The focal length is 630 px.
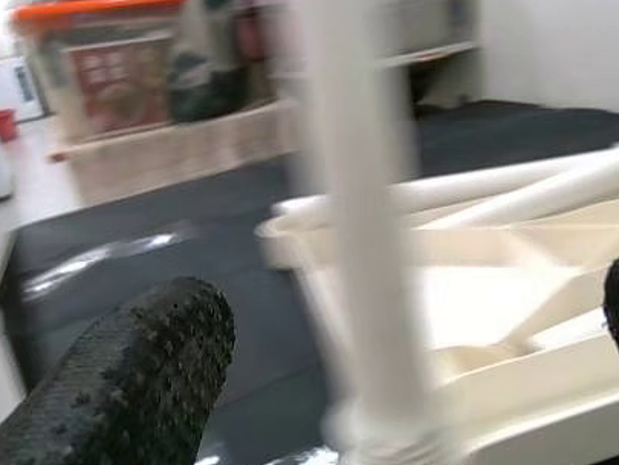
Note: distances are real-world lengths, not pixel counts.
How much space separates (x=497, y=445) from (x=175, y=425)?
8.07 inches

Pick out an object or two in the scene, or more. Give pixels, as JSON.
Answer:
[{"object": "shelf", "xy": [418, 17]}]

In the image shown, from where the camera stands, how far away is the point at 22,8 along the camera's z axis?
1323 mm

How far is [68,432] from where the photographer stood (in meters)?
0.063

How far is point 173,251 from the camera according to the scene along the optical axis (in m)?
0.676

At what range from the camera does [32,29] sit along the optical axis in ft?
4.327

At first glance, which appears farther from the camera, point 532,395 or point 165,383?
point 532,395

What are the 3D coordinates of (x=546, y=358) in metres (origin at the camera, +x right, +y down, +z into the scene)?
(0.106, 0.057, 0.269)

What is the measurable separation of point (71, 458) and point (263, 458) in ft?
0.994

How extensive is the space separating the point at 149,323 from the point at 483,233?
1.431ft

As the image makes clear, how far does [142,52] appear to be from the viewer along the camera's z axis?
1.377 m

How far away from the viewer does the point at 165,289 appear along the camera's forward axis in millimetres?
92

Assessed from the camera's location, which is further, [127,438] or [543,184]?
[543,184]

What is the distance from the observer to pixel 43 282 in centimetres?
66.8

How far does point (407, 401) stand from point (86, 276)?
49.4 cm

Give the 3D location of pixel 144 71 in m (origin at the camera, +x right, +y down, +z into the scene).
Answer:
(-0.352, -0.346, 1.389)

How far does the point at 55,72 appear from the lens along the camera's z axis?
134.8cm

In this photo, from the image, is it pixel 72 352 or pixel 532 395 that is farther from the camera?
pixel 532 395
